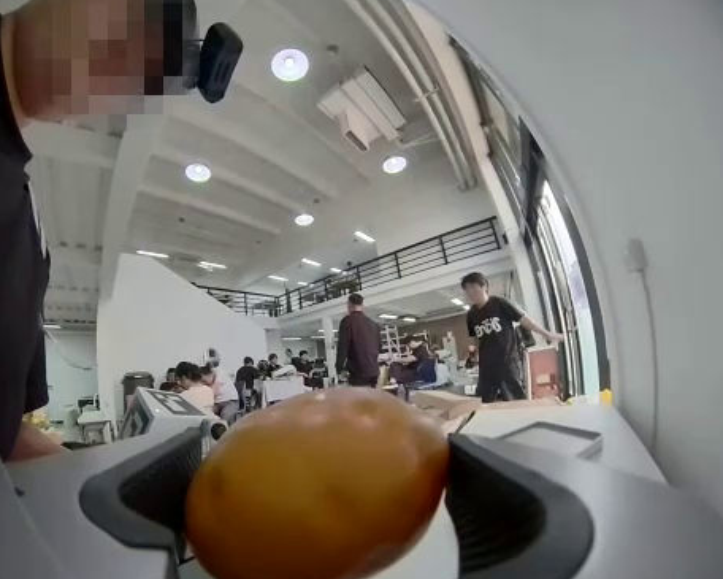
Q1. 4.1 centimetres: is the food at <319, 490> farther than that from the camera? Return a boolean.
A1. True

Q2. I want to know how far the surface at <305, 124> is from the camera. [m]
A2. Approximately 4.208 metres.

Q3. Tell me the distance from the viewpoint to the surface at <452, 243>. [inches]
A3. Maybe 230.0 inches.

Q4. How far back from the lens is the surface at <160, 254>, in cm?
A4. I'd estimate 564.0 centimetres.

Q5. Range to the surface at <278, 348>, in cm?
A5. I'd estimate 696.9 centimetres.

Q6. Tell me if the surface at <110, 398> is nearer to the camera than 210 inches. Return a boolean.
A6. True

